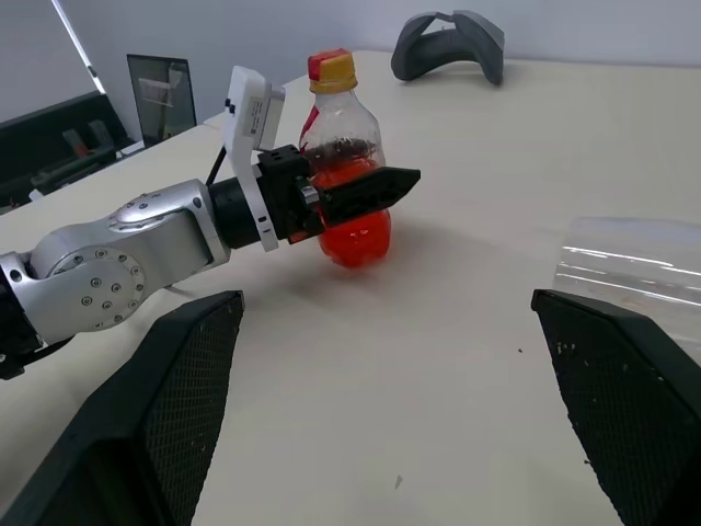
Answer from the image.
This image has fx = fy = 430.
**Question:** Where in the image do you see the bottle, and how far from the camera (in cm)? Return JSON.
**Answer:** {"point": [345, 143], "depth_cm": 29.2}

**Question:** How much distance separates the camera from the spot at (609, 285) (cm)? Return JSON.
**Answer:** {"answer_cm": 28.6}

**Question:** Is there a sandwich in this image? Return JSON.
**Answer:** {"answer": false}

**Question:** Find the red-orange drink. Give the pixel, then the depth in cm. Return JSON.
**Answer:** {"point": [357, 237], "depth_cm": 32.9}

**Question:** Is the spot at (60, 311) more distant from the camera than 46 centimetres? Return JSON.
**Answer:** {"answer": false}

